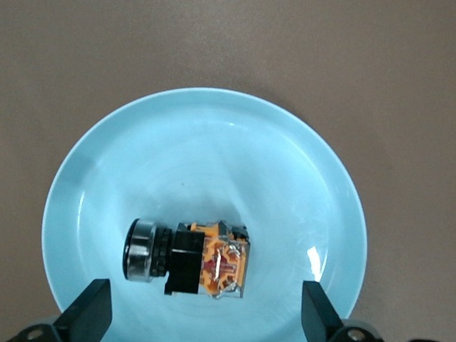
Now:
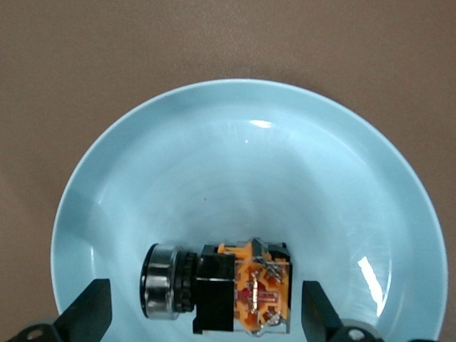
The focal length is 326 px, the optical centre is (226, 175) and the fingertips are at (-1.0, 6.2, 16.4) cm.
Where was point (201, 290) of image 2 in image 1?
[175, 260]
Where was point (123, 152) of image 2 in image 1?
[116, 137]
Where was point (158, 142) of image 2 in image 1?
[148, 132]
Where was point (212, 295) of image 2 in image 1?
[184, 265]
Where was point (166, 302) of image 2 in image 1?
[144, 267]
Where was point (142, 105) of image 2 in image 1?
[139, 100]
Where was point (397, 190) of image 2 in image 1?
[338, 192]
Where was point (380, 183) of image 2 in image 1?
[326, 186]
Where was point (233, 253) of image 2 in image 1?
[203, 232]
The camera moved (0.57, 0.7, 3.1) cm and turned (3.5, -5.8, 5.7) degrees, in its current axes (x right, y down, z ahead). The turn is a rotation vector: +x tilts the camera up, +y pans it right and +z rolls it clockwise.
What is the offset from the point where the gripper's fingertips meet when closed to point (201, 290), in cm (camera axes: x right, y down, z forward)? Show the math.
Same point in image 1: (175, 260)
Lens distortion: small, but the parallax is too slight for a reliable depth
Depth by eye ≈ 14.5 cm
Right of the camera = (x − centre x) × depth / focal length = (201 − 226) × 14.5 / 326 = -1.1 cm
Down from the camera = (y − centre y) × depth / focal length = (290 − 175) × 14.5 / 326 = 5.1 cm
From the fingertips = (right, down, depth) − fingertips = (-1.1, 5.1, 14.5) − (-1.0, 6.2, 16.4) = (-0.1, -1.1, -1.9) cm
Between the fingers? maybe
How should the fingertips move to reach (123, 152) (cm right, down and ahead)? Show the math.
Same point in image 1: (116, 137)
Lens distortion: small
Corrected for the turn = (116, 137) rotated by (-3.5, 5.8, -5.7) degrees = (150, 167)
Disparity in x = 150 − 123 = 27 px
Pixels from centre = 150 − 226 = -76 px
Depth = (focal length × move right − pixels from centre × move ahead) / disparity = (326 × 0.57 − (-76) × 3.1) / 27 = (185.82 − (-235.6)) / 27 = 421.42 / 27 = 15.6 cm
Right of the camera = (x − centre x) × depth / focal length = (123 − 226) × 15.6 / 326 = -4.9 cm
Down from the camera = (y − centre y) × depth / focal length = (152 − 175) × 15.6 / 326 = -1.1 cm
From the fingertips = (right, down, depth) − fingertips = (-4.9, -1.1, 15.6) − (-1.0, 6.2, 16.4) = (-3.9, -7.3, -0.8) cm
Between the fingers? no
